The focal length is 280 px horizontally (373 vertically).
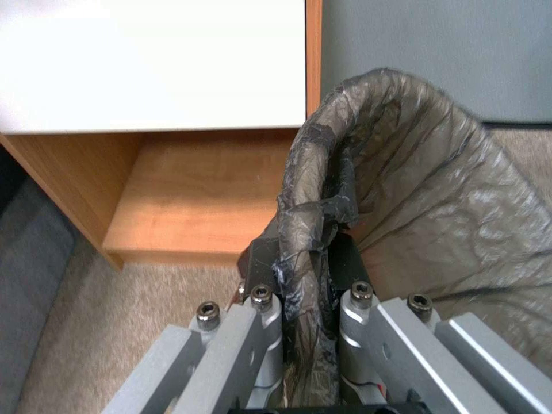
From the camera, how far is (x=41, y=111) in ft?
0.94

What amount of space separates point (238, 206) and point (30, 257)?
0.33 metres

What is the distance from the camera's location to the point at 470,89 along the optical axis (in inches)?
22.52

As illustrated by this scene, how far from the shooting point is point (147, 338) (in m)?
0.45

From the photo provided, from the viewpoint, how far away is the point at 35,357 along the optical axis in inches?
17.58

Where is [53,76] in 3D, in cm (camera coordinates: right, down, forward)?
(-20.8, -9.3, 26.0)

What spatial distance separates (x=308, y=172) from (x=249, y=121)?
16.4 cm

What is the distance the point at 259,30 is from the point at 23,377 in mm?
521

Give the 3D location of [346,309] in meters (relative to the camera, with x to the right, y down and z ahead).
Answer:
(0.025, 0.027, 0.100)

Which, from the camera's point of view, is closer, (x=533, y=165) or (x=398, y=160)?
(x=398, y=160)

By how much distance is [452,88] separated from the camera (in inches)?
22.69

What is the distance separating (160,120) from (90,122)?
0.08 metres

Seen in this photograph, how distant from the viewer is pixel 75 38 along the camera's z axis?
238 millimetres

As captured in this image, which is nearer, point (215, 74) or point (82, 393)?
point (215, 74)

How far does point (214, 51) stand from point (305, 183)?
157 millimetres

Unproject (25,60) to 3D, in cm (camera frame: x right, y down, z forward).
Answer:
(-22.7, -10.2, 25.3)

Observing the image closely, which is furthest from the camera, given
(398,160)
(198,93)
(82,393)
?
(82,393)

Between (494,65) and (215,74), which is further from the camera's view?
(494,65)

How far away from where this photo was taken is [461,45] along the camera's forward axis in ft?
1.73

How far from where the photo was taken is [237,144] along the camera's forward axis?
0.54 m

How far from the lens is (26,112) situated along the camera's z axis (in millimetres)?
287

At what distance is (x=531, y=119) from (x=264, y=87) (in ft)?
2.12

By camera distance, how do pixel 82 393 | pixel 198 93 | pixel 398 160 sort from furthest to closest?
pixel 82 393, pixel 198 93, pixel 398 160
